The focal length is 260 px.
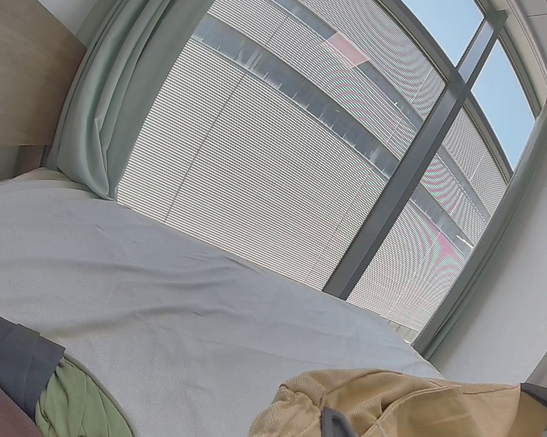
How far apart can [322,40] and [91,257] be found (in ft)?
4.371

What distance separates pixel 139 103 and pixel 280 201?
0.754m

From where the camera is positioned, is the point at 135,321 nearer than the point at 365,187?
Yes

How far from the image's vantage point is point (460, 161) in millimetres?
1523

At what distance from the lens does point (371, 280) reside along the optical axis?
148.8 cm

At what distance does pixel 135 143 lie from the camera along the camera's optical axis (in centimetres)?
97.3

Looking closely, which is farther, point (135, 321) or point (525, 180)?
point (525, 180)

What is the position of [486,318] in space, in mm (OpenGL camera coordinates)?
(1612, -685, -1452)

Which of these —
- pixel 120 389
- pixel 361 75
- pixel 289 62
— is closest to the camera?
pixel 120 389

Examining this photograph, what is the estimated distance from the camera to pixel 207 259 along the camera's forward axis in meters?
0.925

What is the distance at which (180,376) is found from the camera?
342mm

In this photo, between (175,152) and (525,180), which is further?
(525,180)

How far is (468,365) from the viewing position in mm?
1371

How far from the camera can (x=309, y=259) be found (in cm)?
144.9

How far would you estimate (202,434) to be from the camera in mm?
257

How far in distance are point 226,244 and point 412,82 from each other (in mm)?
1449

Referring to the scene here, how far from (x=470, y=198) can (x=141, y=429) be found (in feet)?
7.143

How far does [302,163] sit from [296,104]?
29.0 cm

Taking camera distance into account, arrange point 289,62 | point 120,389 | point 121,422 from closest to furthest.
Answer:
1. point 121,422
2. point 120,389
3. point 289,62

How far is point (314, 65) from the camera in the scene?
120.7 cm

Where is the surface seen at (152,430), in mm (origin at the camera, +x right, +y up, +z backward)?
(-158, -243, -232)

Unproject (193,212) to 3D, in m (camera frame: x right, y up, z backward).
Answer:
(-0.364, 0.033, -1.177)

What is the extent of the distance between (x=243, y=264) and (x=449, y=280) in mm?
1665
